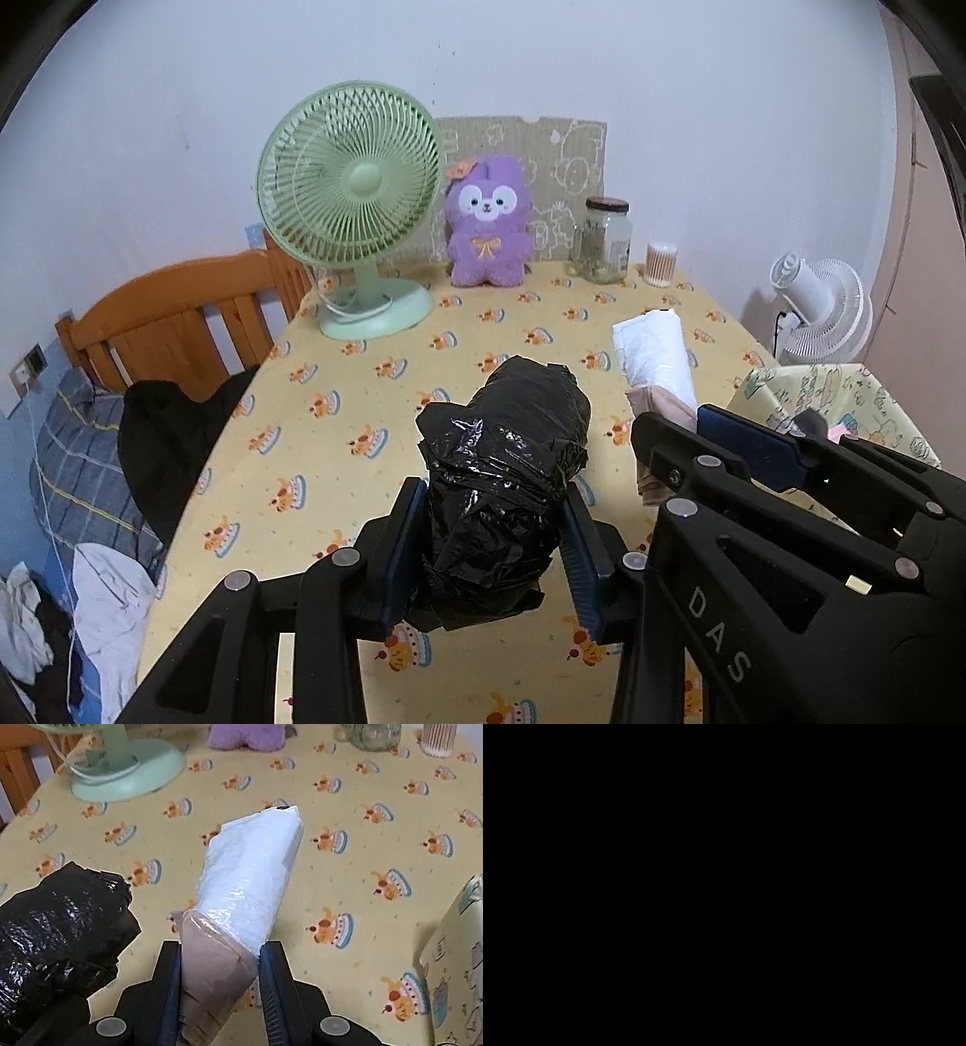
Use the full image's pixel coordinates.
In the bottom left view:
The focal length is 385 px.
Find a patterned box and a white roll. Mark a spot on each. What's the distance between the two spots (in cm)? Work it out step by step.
Patterned box: pixel (473, 927), depth: about 16.8 cm
White roll: pixel (249, 882), depth: about 12.8 cm
Offset across the image: about 12.7 cm
Depth offset = 16.8 - 12.8 = 4.0 cm
Straight-line distance = sqrt(offset across the image^2 + depth offset^2) = sqrt(12.7^2 + 4.0^2) = 13.3 cm
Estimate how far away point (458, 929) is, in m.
0.186
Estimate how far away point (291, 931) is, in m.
0.300
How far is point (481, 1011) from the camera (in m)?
0.142
